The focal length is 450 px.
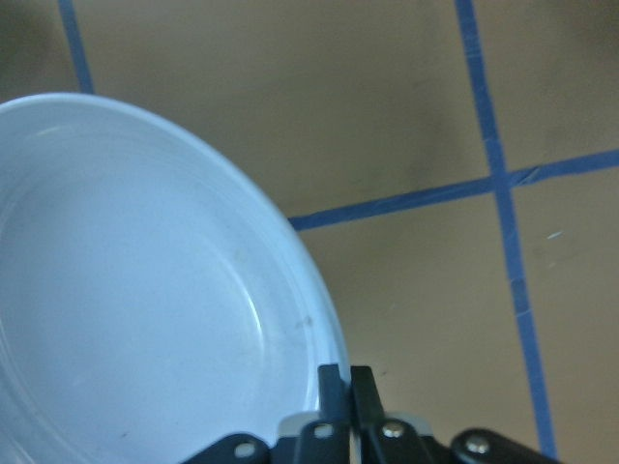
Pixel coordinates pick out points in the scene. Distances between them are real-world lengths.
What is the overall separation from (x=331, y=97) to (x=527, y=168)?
125 millimetres

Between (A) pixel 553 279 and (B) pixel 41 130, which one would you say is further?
(A) pixel 553 279

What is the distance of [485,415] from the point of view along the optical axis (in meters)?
0.290

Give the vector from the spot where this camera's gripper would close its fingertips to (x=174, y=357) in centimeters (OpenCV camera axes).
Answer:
(-6.1, -1.2, 0.3)

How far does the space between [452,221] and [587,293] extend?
0.300 ft

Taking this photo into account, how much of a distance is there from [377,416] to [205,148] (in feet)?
0.311

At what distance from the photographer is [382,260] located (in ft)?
0.939

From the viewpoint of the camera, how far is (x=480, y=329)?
282 millimetres

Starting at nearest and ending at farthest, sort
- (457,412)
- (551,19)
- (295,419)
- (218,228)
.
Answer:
(295,419), (218,228), (551,19), (457,412)

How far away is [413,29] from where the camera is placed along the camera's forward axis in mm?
267

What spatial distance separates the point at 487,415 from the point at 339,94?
0.225 m

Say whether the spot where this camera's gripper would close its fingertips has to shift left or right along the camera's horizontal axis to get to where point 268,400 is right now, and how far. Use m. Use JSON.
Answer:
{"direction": "left", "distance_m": 0.026}

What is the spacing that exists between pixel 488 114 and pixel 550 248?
0.089m

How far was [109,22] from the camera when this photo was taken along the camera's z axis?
0.289 metres

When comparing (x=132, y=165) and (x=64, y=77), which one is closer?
(x=132, y=165)

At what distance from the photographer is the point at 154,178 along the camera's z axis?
0.150 m

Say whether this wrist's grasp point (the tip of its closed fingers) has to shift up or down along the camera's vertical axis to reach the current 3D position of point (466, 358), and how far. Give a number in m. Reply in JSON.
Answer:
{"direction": "down", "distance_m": 0.023}

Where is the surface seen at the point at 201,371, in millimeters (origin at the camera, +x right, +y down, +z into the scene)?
(-39, 50, 161)

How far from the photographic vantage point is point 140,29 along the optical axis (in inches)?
11.30

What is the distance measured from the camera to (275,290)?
0.481 feet

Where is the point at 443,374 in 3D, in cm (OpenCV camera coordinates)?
(8.5, 9.2, 29.0)

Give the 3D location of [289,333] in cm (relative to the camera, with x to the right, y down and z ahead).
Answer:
(-0.7, 3.3, 14.6)

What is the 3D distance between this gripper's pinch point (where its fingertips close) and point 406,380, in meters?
0.149

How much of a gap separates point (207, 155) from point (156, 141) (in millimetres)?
17

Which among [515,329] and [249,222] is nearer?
[249,222]

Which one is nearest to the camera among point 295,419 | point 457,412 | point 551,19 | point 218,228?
point 295,419

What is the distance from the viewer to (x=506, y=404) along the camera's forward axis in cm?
28.7
